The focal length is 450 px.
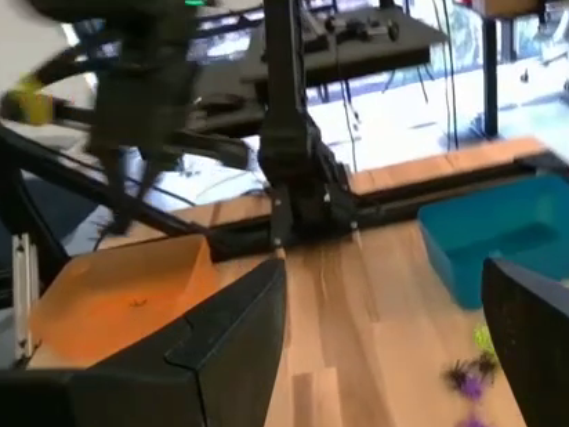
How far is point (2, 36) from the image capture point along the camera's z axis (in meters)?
3.005

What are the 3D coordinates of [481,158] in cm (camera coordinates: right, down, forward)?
(32.8, -9.2, 70.6)

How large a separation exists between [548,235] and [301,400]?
35.6cm

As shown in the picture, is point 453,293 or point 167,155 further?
point 453,293

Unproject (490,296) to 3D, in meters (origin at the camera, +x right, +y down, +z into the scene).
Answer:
(0.046, 0.019, 0.095)

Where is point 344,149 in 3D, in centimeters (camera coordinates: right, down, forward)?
(39.6, -41.1, 286.5)

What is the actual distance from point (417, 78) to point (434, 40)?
2753 millimetres

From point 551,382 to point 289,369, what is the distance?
0.414 m

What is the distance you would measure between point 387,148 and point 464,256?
2.327 m

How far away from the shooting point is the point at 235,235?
0.667 meters

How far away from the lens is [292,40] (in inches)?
21.54

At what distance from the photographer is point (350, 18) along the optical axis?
3.671 feet

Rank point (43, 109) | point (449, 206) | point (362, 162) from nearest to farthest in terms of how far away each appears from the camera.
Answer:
1. point (43, 109)
2. point (449, 206)
3. point (362, 162)

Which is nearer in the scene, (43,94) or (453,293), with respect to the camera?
(43,94)

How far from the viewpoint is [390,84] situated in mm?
3489

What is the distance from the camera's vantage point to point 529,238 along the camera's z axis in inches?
20.63

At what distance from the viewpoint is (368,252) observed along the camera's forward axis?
0.590 meters

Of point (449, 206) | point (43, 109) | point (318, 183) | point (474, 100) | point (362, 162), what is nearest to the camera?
point (43, 109)

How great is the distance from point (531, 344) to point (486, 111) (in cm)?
278.0

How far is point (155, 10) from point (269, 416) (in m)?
0.354

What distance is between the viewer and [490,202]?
0.535 m

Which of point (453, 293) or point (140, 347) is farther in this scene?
point (453, 293)

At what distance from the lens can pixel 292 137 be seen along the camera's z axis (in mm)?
557
